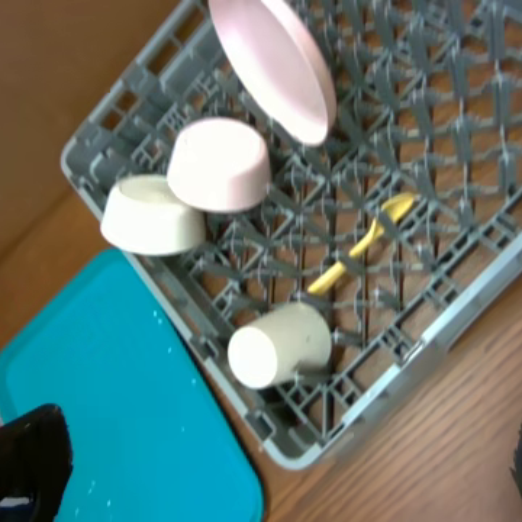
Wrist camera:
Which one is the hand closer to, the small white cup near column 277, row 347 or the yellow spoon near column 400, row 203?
closer: the small white cup

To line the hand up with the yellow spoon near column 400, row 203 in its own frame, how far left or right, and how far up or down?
4.3 inches to the right, 3.1 inches down

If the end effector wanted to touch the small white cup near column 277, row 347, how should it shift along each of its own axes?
0.6 inches to the left, 7.0 inches down, 11.1 inches forward

